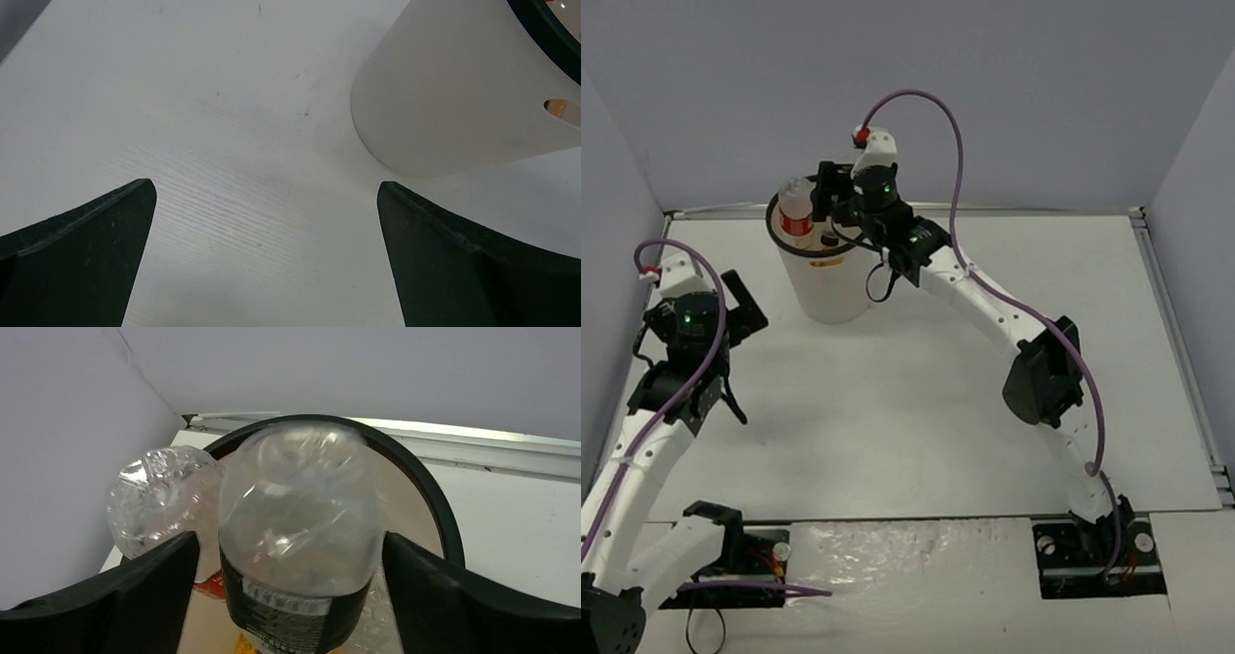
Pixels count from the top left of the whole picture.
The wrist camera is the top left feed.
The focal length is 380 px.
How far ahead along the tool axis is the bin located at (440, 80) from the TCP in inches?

4.5 inches along the approach axis.

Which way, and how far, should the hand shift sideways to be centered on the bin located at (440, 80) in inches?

Around 4.5 inches right.

